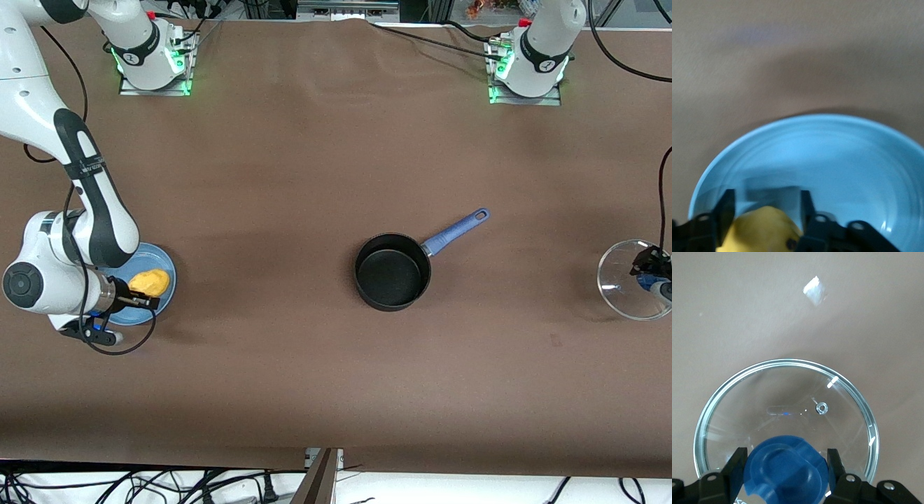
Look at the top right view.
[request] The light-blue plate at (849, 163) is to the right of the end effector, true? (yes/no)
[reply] Yes.
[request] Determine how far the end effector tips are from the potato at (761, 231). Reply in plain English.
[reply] The potato at (761, 231) sits 3.0 cm from the gripper's fingertips.
